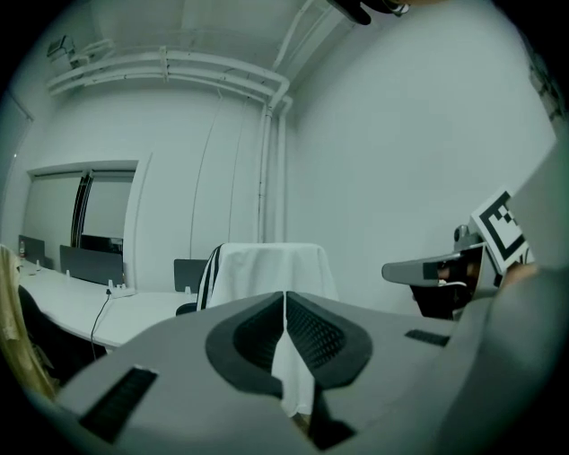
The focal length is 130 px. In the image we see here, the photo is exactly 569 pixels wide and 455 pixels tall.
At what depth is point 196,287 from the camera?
810mm

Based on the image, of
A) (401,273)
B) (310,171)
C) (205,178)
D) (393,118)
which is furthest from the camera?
(310,171)

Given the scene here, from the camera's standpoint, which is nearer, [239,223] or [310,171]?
[239,223]

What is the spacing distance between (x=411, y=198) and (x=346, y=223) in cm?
44.9

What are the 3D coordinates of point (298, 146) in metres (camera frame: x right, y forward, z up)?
(0.168, 1.494, 0.984)

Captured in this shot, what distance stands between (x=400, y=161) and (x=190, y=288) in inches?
61.03

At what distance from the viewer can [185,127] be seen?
0.926 meters

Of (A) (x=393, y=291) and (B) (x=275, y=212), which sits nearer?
(A) (x=393, y=291)

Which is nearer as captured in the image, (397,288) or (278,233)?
(397,288)

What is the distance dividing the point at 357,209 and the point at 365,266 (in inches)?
15.07

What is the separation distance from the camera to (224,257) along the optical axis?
0.255 metres

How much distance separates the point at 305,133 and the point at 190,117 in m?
1.246

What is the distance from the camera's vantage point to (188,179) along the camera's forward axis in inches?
37.23

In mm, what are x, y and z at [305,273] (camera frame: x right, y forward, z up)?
(49, 303, -106)

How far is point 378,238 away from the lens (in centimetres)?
71.4

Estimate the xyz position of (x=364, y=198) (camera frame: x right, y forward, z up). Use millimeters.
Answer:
(526, 800, 188)

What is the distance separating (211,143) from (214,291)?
133.3 cm

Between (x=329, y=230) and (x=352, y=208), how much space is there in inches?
10.03

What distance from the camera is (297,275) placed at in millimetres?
290

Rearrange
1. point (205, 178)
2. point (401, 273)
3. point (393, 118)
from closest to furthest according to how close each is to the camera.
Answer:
point (401, 273)
point (393, 118)
point (205, 178)

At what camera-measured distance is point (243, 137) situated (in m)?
1.198

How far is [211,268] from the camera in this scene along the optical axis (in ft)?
0.901

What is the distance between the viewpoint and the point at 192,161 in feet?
3.159
